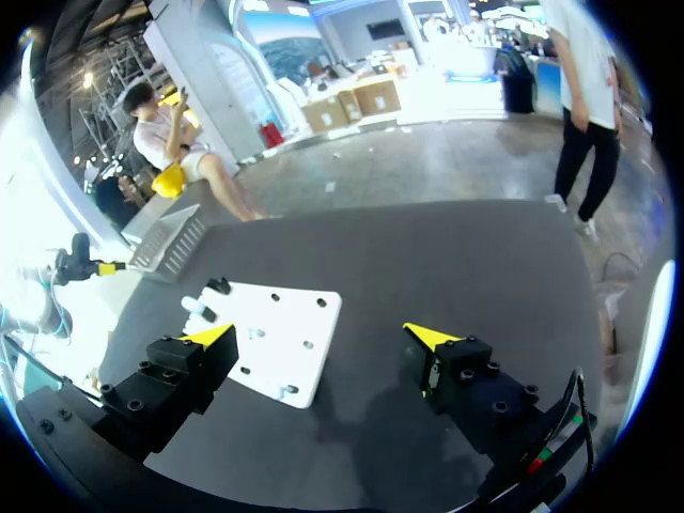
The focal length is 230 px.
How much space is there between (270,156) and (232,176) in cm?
242.2

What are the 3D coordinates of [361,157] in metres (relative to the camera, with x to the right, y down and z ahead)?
(0.339, -0.926, 2.143)

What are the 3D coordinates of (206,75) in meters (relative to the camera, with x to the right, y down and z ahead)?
(-1.834, -2.633, 2.286)

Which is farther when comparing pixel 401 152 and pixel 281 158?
pixel 281 158

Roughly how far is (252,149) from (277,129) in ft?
1.714

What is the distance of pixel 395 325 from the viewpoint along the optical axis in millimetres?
247

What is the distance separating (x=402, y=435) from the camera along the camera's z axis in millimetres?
159

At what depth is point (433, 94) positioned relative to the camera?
98.89 inches

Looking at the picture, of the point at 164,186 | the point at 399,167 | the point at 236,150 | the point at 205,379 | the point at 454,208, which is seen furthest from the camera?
the point at 236,150

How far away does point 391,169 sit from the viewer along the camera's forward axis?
181.2 centimetres

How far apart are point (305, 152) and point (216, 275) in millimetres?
2766

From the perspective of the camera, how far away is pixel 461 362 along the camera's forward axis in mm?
64

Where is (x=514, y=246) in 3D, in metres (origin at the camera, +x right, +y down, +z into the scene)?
(0.255, -0.004, 0.233)

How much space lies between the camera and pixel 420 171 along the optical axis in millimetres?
1637

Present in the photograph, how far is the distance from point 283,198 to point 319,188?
380mm

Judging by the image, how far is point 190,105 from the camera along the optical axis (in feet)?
8.103

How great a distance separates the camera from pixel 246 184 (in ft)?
9.451

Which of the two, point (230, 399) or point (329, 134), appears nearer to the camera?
point (230, 399)

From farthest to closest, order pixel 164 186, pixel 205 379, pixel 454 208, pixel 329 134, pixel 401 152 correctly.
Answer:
pixel 329 134 > pixel 401 152 > pixel 164 186 > pixel 454 208 > pixel 205 379

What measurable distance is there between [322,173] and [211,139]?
216.6cm

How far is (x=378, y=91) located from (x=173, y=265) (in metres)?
3.042

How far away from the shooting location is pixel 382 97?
245.5 cm

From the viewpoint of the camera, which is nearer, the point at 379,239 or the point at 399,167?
the point at 379,239
